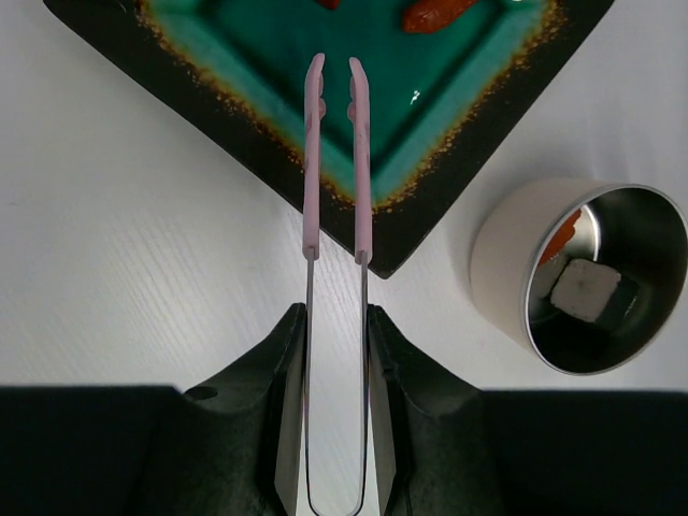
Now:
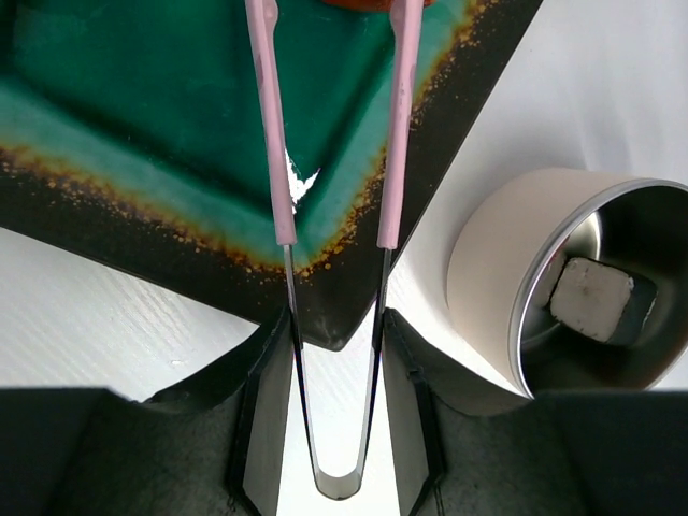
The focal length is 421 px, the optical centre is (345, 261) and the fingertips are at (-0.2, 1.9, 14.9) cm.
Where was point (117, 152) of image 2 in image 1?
[262, 87]
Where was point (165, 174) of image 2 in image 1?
[289, 112]
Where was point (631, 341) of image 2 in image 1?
[613, 328]
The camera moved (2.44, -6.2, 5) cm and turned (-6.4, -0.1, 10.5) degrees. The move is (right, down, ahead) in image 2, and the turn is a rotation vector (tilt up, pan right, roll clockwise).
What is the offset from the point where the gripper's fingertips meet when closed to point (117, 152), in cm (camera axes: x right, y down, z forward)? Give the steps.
Match in image 1: (262, 87)
Lens distortion: small
Without the rotation = (262, 87) rotated by (6.4, 0.1, -10.5) degrees = (222, 49)
Parallax in x = 222 − 117 = 105 px
Pixels from centre = 222 − 345 = -123 px
Depth = (focal length × move right − pixels from centre × move ahead) ÷ parallax = (421 × 2.44 − (-123) × 5) ÷ 105 = (1027.24 − (-615)) ÷ 105 = 1642.24 ÷ 105 = 15.6 cm
Right of the camera ≈ -8.6 cm
Down from the camera ≈ -4.1 cm
From the fingertips = (right, down, depth) − fingertips = (-8.6, -4.1, 15.6) − (-0.2, 1.9, 14.9) = (-8.4, -6.0, 0.7) cm
Between the fingers? no
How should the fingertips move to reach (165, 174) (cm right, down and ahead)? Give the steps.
Match in image 1: (289, 112)
Lens distortion: small
Without the rotation = (289, 112) rotated by (6.4, 0.1, -10.5) degrees = (255, 71)
Parallax in y = 71 − 174 = -103 px
Pixels from centre = 71 − 261 = -190 px
Depth = (focal length × move down − pixels from centre × move ahead) ÷ parallax = (421 × (-6.2) − (-190) × 5) ÷ (-103) = (-2610.2 − (-950)) ÷ (-103) = -1660.2 ÷ (-103) = 16.1 cm
Right of the camera = (x − centre x) × depth ÷ focal length = (165 − 345) × 16.1 ÷ 421 = -6.9 cm
Down from the camera = (y − centre y) × depth ÷ focal length = (174 − 261) × 16.1 ÷ 421 = -3.3 cm
From the fingertips = (right, down, depth) − fingertips = (-6.9, -3.3, 16.1) − (-0.2, 1.9, 14.9) = (-6.7, -5.2, 1.2) cm
Between the fingers? no
